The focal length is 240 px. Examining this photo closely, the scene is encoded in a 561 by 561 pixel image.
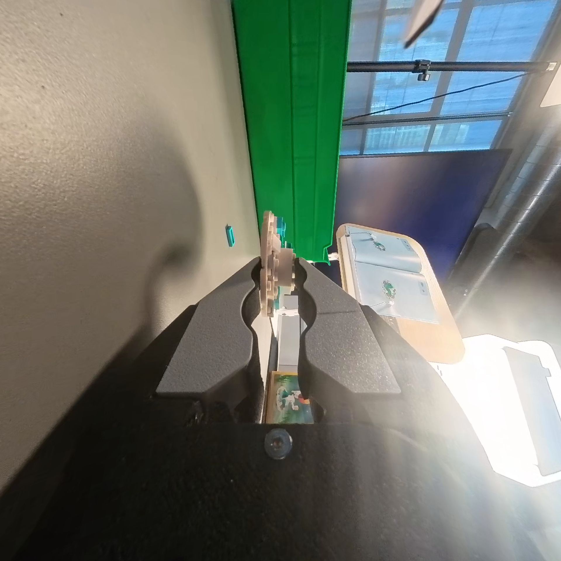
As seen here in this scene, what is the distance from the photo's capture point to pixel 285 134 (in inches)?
10.07

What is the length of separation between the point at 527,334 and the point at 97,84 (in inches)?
143.80

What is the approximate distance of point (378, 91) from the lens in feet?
7.310

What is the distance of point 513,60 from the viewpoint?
2028 mm

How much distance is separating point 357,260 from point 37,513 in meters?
0.529

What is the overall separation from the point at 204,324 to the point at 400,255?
0.564m

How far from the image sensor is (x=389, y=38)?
2.005 meters

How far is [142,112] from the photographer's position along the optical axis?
3.59 inches

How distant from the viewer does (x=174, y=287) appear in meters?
0.115

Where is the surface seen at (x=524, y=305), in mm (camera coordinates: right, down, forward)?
(2584, 264, 2488)

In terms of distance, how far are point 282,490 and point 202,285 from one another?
119 mm

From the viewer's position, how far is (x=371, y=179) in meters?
1.329

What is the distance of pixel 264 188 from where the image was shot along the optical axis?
0.975ft

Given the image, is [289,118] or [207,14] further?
[289,118]

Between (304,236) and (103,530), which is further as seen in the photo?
(304,236)

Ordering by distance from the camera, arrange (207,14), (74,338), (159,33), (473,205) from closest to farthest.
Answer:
1. (74,338)
2. (159,33)
3. (207,14)
4. (473,205)

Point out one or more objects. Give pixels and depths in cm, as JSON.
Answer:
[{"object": "round tan plate assembly", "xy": [270, 258], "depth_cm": 11.8}]

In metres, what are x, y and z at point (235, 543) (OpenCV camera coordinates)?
(-0.007, 0.043, 0.038)
